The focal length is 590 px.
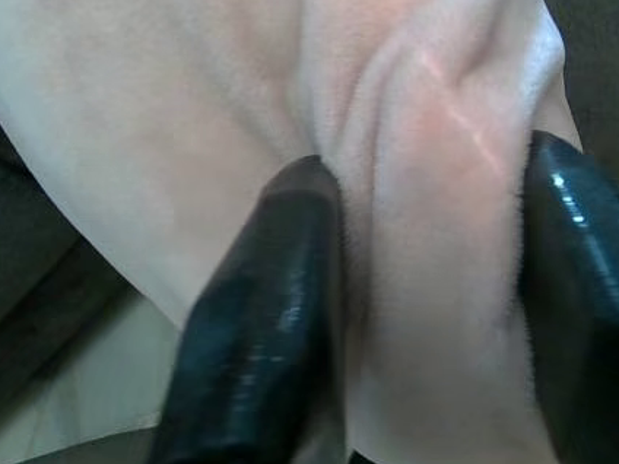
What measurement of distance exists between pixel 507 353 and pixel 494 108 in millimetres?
33

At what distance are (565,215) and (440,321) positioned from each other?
2.3 centimetres

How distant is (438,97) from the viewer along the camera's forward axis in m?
0.08

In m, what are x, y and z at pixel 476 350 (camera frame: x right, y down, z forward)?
(0.023, 0.016, 0.078)

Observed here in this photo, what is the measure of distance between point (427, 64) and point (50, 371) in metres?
1.01

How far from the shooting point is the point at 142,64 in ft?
0.40

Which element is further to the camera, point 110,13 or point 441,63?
point 110,13

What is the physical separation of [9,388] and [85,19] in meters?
0.96

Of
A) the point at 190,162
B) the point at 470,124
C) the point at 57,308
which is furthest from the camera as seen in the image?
the point at 57,308

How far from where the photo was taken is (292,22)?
9.2 cm

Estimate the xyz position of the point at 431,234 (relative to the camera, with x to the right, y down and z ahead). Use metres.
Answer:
(0.016, 0.000, 0.076)

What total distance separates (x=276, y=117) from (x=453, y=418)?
0.186 feet

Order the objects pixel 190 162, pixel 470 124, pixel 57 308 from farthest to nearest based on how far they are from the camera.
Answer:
pixel 57 308, pixel 190 162, pixel 470 124

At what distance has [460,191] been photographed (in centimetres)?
7.4

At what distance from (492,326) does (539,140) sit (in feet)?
0.08

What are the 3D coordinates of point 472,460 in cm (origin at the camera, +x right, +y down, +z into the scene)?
(2.5, 3.4, 8.9)

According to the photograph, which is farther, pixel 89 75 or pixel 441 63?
pixel 89 75

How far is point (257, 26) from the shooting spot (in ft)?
0.32

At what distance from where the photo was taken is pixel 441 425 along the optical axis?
8.8cm

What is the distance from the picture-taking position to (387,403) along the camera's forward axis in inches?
3.53

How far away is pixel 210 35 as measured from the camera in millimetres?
106

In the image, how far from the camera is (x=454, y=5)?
0.264 feet

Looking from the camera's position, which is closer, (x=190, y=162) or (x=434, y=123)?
(x=434, y=123)
